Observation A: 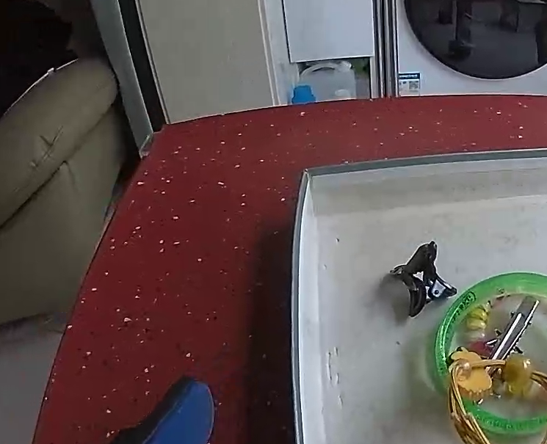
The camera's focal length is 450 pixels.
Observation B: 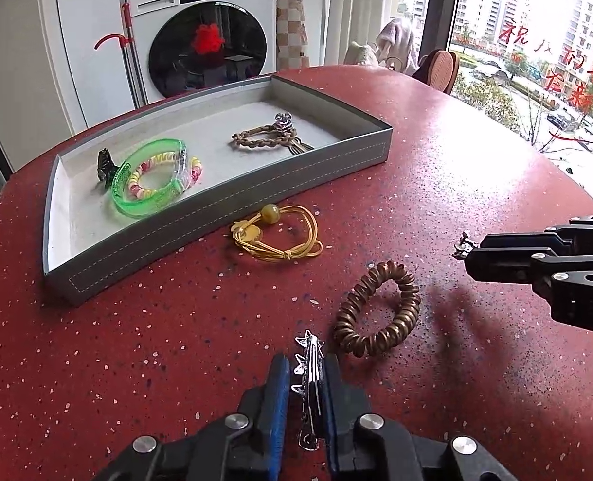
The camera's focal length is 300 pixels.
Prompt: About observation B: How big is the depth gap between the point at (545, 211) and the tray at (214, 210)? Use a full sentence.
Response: From the camera, the point at (545, 211) is more distant than the tray at (214, 210) by 2.0 inches.

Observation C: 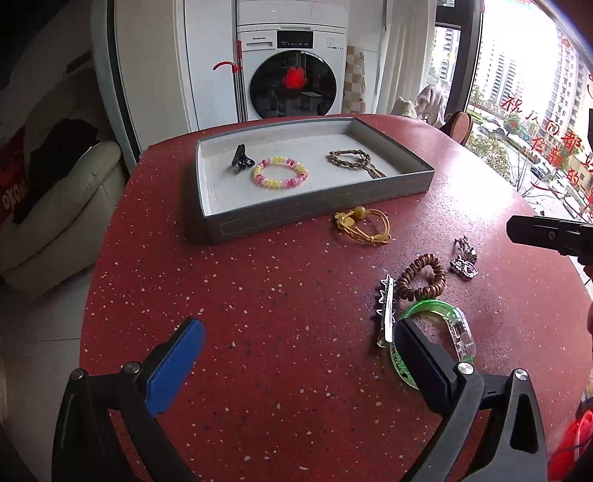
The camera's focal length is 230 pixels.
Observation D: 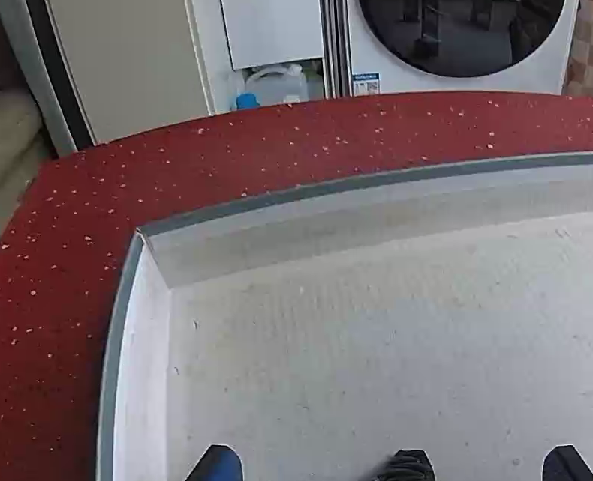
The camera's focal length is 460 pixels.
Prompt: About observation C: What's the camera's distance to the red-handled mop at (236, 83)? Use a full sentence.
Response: The depth of the red-handled mop at (236, 83) is 30.6 inches.

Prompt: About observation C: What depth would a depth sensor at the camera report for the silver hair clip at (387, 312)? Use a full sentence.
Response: From where the picture was taken, the silver hair clip at (387, 312) is about 5.5 inches away.

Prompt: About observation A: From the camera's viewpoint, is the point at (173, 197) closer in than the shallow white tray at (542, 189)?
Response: no

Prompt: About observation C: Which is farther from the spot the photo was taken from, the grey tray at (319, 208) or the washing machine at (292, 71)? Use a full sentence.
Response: Between the grey tray at (319, 208) and the washing machine at (292, 71), the one lying at greater depth is the washing machine.

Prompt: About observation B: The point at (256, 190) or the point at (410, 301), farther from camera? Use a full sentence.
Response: Comparing the point at (410, 301) and the point at (256, 190), the more distant object is the point at (256, 190).

